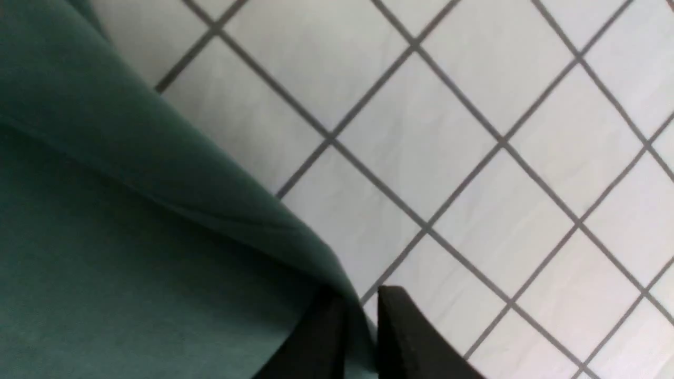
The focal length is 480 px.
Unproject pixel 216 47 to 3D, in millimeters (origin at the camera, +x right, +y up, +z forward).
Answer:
(-36, 42, 133)

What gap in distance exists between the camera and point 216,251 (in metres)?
0.136

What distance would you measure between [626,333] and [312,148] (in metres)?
0.152

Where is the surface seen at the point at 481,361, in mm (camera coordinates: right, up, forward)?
(50, -61, 179)

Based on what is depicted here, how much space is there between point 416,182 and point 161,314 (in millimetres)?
87

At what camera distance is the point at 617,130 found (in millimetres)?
176

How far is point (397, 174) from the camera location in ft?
0.512

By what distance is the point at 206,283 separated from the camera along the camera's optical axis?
0.136m

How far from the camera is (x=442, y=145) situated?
0.158 metres

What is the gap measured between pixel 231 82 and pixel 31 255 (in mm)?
69

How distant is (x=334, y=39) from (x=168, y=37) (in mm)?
46

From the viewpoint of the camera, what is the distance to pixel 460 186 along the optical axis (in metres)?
0.163

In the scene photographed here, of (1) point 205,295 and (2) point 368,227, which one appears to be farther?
(2) point 368,227

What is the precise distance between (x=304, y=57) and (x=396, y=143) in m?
0.039

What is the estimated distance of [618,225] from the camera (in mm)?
184

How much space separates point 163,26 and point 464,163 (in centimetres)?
10.1

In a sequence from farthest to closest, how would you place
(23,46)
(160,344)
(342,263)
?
(342,263) > (160,344) > (23,46)

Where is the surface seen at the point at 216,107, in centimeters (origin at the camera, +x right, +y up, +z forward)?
(-3.7, 2.6, 13.6)

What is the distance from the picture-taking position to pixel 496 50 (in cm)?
15.7

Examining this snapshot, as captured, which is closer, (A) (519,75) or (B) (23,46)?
(B) (23,46)

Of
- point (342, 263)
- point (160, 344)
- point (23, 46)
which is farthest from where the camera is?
point (342, 263)

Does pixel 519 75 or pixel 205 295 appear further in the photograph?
pixel 519 75

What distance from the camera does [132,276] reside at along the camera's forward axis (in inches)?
5.14
